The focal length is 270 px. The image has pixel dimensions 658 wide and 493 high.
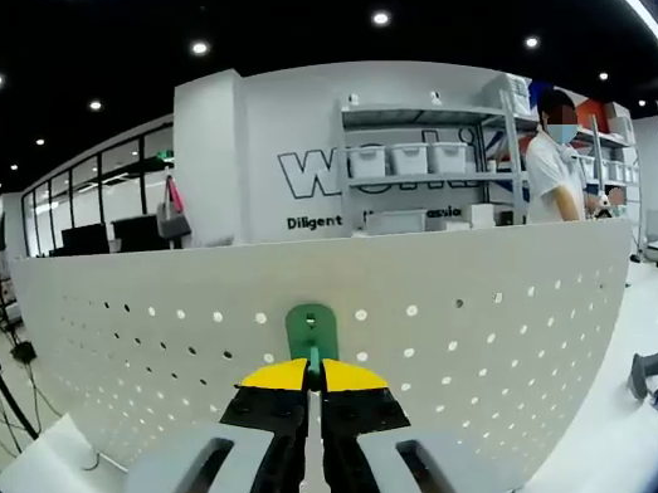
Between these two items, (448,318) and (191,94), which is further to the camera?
(191,94)

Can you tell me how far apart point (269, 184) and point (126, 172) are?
252.8 centimetres

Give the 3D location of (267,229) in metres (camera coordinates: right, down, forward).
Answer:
(-0.612, -0.168, 2.597)

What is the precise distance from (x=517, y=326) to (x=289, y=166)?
2.547m

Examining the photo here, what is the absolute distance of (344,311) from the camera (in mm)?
131

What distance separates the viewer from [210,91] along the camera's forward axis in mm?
2142

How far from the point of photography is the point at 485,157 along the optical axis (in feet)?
7.601

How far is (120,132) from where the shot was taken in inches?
111.91

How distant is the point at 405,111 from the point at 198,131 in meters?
1.935

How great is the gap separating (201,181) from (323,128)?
1.290 m

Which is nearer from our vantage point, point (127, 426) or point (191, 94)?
point (127, 426)

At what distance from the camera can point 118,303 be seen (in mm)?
142

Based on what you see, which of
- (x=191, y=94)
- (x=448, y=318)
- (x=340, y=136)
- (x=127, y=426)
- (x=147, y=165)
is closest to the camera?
(x=448, y=318)

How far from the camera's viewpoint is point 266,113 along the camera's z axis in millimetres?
2409

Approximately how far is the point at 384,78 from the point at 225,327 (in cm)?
284.8

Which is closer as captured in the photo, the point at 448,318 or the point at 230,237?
the point at 448,318

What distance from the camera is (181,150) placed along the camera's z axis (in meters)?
2.242

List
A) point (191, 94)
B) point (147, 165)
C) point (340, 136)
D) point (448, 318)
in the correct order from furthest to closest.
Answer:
point (147, 165) → point (191, 94) → point (340, 136) → point (448, 318)

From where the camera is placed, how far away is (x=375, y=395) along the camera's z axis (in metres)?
0.077

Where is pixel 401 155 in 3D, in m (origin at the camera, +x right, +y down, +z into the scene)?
(0.562, -0.688, 1.890)

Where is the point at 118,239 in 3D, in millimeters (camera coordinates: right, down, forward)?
(-3033, -69, 2976)

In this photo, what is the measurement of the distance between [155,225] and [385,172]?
2833 millimetres

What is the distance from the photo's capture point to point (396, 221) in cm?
213.6
